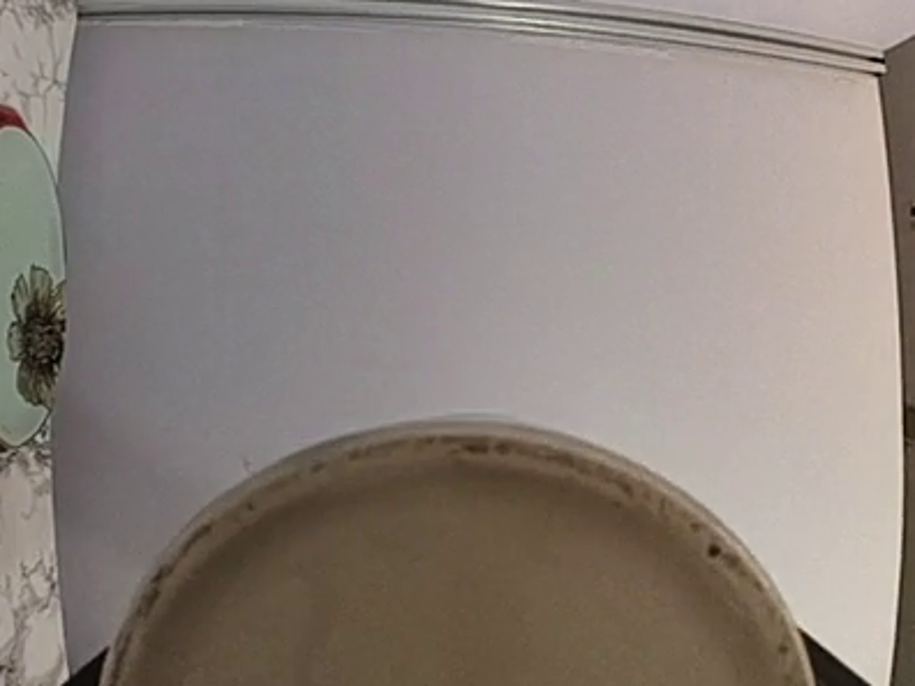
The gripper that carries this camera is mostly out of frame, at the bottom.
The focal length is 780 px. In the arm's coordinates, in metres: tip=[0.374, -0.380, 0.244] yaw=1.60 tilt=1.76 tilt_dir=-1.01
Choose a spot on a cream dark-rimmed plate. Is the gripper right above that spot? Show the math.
Cream dark-rimmed plate: at (444, 615)
Where the gripper would land: left of the picture
Offset right in the picture ≈ 0.021 m
Offset up in the picture ≈ -0.018 m
Picture right, in the arm's axes = (cos(yaw), sin(yaw)) = (cos(1.60), sin(1.60)) = (-0.029, 1.000)
Picture up, in the arm's axes = (-sin(yaw), cos(yaw)) = (-1.000, -0.029)
Move = offset right * picture right + offset up * picture up = 0.021 * (-0.029, 1.000) + (-0.018) * (-1.000, -0.029) = (0.017, 0.022) m
Target = tip + move = (0.374, -0.380) + (0.017, 0.022) = (0.391, -0.358) m
Length of the move = sqrt(0.017^2 + 0.022^2) = 0.028 m
Lined up (within 0.02 m)? 0.028 >= 0.02, so no
